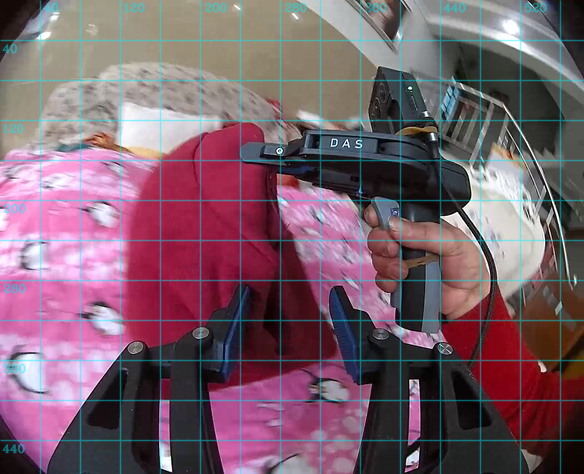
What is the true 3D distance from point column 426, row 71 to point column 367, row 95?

around 37.3in

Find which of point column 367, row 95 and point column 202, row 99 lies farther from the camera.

point column 367, row 95

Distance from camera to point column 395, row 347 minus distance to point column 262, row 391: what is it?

around -4.7in

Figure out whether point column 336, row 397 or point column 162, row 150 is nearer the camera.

point column 336, row 397

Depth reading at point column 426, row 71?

around 61.9in

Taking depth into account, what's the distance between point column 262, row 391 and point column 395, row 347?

around 6.9in

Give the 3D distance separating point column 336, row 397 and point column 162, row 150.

around 31.1in

